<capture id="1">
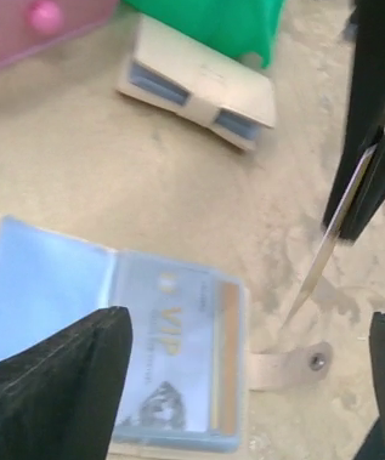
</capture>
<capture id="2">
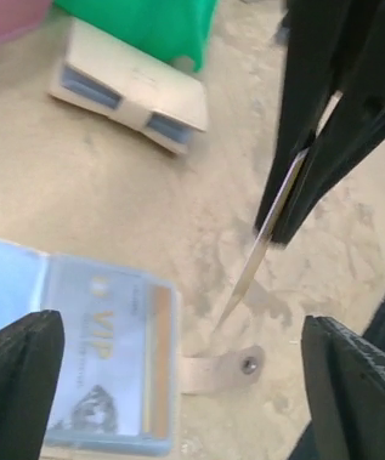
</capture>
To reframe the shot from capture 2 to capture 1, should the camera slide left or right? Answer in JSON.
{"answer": "left"}
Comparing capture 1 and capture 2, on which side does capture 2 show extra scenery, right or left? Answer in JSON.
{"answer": "right"}
